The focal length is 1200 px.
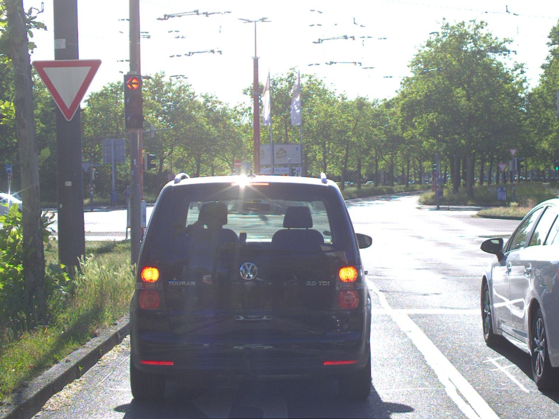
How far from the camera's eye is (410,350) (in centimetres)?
1149

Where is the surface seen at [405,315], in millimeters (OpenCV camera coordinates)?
(1528, 1274, 14494)

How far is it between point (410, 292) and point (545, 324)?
346 inches

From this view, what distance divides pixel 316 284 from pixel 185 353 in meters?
0.98

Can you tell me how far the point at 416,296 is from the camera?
17300 mm

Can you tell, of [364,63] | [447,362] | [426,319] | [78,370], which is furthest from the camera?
[364,63]

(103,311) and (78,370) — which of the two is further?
(103,311)

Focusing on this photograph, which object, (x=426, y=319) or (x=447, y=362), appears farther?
(x=426, y=319)

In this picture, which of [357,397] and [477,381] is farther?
[477,381]

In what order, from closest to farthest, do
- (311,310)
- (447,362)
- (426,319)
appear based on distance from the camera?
1. (311,310)
2. (447,362)
3. (426,319)

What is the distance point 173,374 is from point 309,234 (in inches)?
50.9

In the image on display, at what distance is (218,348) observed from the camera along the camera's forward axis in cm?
800

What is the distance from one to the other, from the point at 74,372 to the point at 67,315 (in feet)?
9.87

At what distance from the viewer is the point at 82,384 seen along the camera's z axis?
930 centimetres

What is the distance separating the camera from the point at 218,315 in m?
8.00

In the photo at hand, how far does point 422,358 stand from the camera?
35.7 feet

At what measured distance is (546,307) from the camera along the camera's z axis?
30.7 feet

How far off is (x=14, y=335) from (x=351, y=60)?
27.1m

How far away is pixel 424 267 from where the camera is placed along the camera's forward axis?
80.4 ft

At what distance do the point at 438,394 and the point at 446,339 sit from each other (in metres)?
3.38

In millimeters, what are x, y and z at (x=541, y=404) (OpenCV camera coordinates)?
(1867, 1385, 8538)

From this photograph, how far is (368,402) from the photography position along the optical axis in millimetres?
8173

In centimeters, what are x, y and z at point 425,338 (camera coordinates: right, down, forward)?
(151, 132, 1233)
